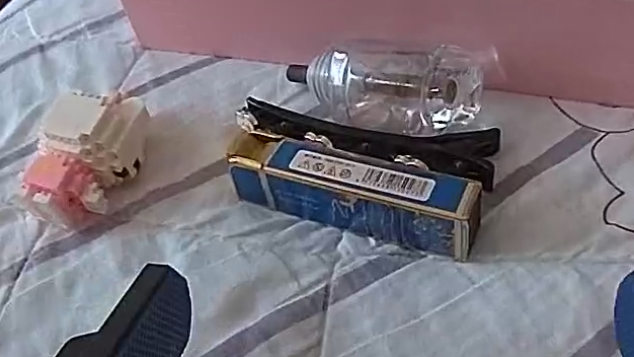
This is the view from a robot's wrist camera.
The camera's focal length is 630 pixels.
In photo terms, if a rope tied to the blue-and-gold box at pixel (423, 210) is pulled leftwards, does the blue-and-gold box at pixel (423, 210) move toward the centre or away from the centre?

Toward the centre

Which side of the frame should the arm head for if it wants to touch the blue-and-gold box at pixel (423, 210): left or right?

Right

